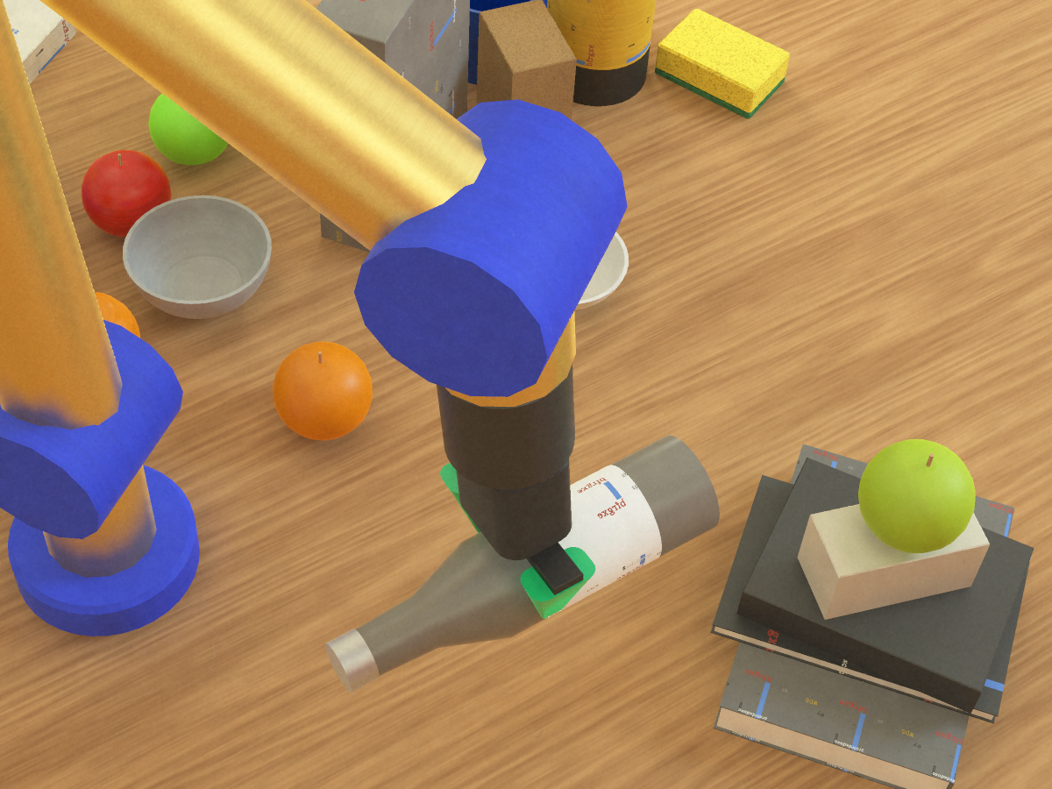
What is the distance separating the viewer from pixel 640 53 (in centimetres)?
147.1

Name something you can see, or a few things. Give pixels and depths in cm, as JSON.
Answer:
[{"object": "box", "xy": [877, 568], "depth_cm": 108.4}, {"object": "bottle", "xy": [490, 587], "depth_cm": 97.2}]

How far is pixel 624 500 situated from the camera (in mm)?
1001

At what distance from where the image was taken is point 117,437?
41.39 inches

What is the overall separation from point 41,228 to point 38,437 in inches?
5.85

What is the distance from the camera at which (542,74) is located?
1.387 metres

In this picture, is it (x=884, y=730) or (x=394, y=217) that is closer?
(x=394, y=217)

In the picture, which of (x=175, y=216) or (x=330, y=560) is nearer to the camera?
(x=330, y=560)

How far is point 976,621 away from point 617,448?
28.6cm

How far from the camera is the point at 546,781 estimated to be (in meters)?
1.116

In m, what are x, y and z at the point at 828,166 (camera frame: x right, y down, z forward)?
(0.247, -0.186, 1.465)

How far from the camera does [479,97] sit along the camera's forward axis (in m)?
1.481

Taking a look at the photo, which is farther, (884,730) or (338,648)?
(884,730)

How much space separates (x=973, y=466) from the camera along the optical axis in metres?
1.282

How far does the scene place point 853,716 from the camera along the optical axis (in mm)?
1120

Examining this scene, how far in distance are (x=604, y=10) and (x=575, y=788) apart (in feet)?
2.055

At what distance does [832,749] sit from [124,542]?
46.4cm

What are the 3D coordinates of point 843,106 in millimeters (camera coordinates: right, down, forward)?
(267, -242, 1510)
